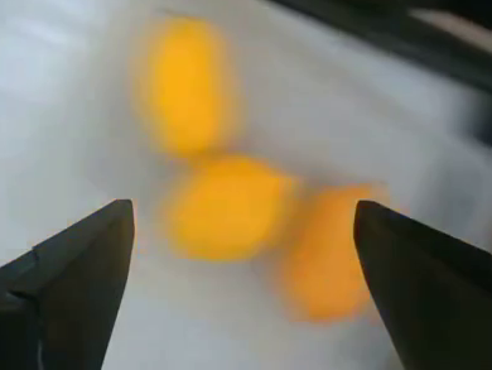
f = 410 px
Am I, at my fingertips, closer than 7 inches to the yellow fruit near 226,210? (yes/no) Yes
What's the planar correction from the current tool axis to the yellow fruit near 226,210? Left: 0.1 inches; down: 1.8 inches
